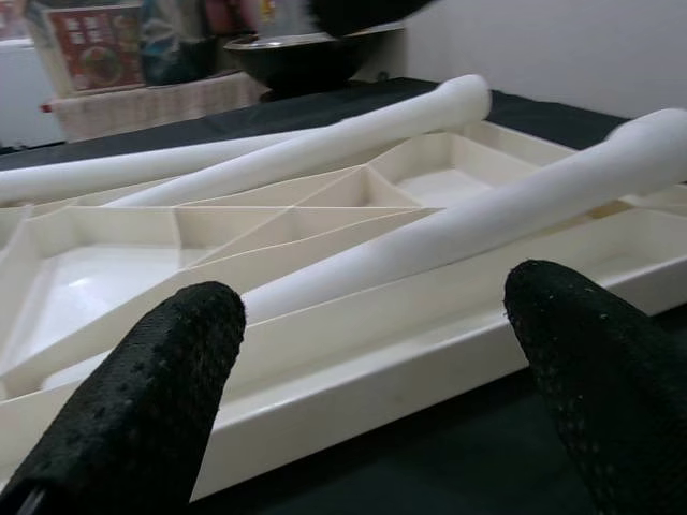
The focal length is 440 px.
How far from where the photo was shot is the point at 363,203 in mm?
365

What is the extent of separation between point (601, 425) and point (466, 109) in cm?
39.4

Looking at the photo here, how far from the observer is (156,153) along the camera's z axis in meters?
0.42

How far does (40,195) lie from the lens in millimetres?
396

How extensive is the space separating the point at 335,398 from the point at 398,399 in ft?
0.10

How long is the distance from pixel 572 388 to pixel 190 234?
311 mm

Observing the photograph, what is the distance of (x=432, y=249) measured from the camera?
0.21 metres

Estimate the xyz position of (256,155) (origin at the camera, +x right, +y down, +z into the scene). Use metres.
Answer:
(-0.082, -0.098, 0.398)

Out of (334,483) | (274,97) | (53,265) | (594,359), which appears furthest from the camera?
(274,97)

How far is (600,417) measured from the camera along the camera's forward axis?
6.9 cm

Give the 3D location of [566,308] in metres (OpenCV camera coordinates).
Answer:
(0.040, 0.008, 0.079)

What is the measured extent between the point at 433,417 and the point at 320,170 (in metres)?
0.27

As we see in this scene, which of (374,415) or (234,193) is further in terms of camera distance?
(234,193)

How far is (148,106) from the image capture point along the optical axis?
3.604 feet

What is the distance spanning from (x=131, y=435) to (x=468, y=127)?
0.43 m

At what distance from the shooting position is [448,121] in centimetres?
42.0

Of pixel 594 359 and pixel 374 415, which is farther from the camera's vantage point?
pixel 374 415

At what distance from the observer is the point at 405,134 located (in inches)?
16.41

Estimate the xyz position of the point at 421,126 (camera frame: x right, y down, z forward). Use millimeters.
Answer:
(72, -131, 417)

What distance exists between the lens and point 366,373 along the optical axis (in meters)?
0.17

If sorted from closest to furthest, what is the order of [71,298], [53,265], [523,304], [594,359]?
[594,359] → [523,304] → [71,298] → [53,265]

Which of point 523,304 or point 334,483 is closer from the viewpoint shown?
point 523,304
